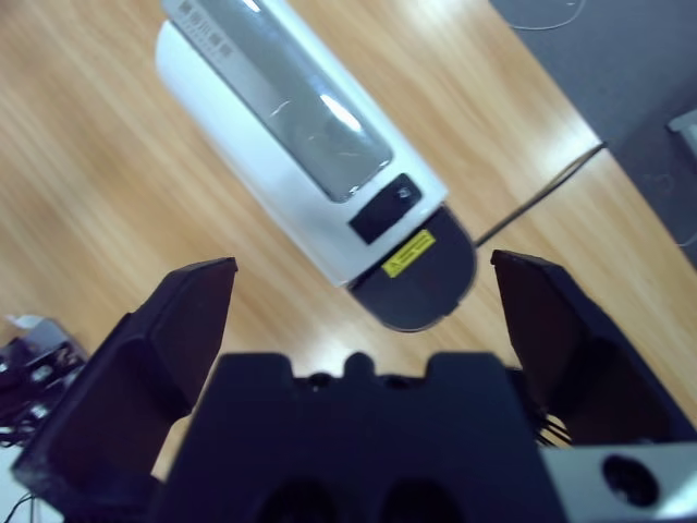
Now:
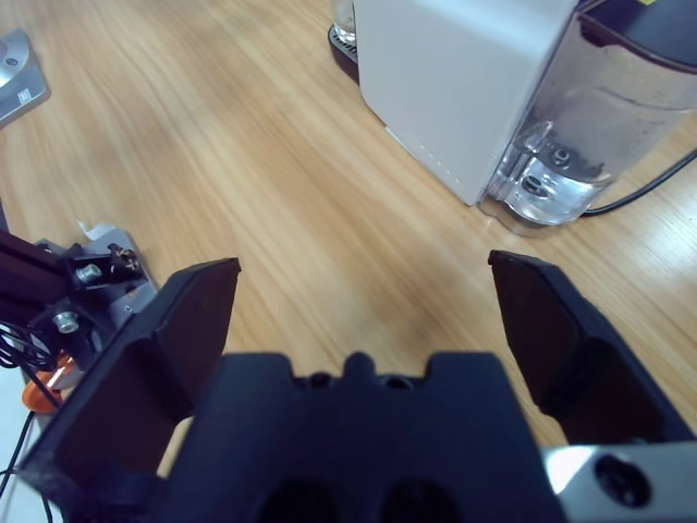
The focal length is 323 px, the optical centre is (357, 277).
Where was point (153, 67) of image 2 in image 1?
[16, 127]
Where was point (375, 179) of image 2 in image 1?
[257, 258]
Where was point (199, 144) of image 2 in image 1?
[92, 226]
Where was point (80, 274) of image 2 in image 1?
[36, 376]
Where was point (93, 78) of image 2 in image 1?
out of view
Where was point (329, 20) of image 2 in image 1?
hidden
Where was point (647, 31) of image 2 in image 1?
[383, 299]
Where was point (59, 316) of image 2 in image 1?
[34, 409]
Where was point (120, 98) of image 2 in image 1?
out of view
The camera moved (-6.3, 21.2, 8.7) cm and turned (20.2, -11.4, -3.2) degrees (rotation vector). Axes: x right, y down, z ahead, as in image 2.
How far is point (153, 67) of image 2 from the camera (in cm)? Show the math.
Same point in image 1: (16, 127)
Lens distortion: too large to triangulate
Estimated depth ~ 39.3 cm
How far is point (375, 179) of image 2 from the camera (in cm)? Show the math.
Same point in image 1: (257, 258)
Lens distortion: small
Corrected for the turn = (257, 258) rotated by (-20.2, 11.4, 3.2) degrees = (320, 370)
Disparity in y = 370 - 179 = 191 px
Pixels from centre = 370 - 277 = 93 px
Depth = (focal length * move down - pixels from centre * move ahead) / disparity = (323 * 21.2 - 93 * 8.7) / 191 = (6847.6 - 809.1) / 191 = 6038.5 / 191 = 31.6 cm
